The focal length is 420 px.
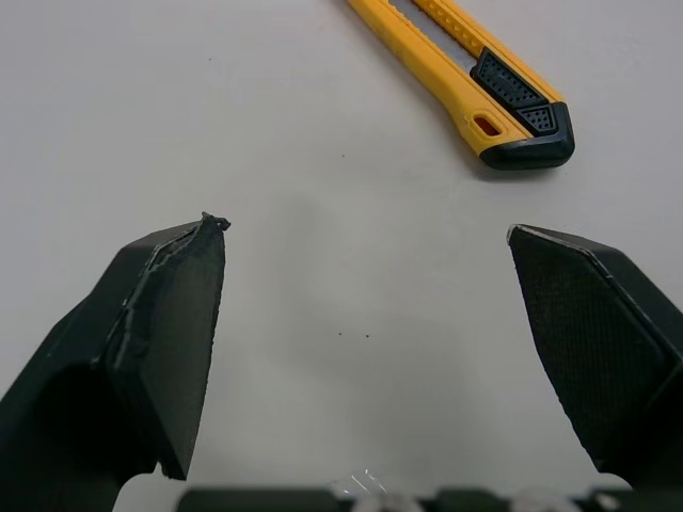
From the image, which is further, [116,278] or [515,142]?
[515,142]

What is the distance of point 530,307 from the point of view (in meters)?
0.09

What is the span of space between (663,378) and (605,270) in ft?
0.06

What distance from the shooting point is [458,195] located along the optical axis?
0.493 ft

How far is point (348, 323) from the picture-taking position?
5.30 inches

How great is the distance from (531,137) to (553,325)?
9.4 cm

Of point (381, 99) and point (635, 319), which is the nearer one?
point (635, 319)

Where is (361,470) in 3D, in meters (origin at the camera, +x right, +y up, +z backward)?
(0.005, -0.060, -0.116)

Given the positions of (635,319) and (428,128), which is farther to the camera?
(428,128)

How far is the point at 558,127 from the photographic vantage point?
0.15m

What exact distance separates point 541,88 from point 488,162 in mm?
34

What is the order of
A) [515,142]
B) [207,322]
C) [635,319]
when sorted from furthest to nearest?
[515,142] > [207,322] > [635,319]

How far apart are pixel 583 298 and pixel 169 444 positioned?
0.07 meters

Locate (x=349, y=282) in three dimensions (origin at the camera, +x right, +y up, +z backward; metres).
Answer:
(0.003, -0.009, -0.141)

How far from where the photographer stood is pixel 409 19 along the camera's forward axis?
180 millimetres

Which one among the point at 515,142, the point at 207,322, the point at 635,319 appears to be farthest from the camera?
the point at 515,142

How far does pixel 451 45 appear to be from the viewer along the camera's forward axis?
6.76 inches

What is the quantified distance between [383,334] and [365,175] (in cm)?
6.1

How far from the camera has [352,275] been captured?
0.14 meters

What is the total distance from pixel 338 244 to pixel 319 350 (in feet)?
0.12

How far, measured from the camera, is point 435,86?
164 millimetres

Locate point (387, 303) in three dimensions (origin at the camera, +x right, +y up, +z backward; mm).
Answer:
(15, -16, -136)

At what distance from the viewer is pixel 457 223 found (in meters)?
0.15
